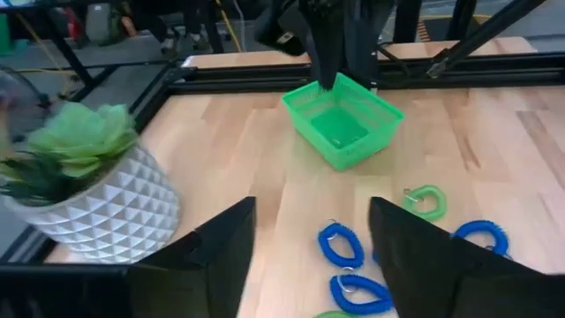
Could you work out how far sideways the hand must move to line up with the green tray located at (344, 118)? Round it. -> 9 cm to the right.
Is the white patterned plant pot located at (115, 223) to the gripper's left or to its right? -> Left.
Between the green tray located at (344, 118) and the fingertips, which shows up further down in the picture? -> The fingertips.
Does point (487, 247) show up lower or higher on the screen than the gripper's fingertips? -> Lower.
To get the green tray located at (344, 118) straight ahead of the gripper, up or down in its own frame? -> Down.
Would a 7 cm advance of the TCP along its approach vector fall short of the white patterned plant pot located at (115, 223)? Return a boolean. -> True
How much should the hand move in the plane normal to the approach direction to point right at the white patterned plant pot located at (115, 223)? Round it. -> 18 cm to the left and 10 cm down.
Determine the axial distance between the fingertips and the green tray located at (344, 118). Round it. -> 37 cm.
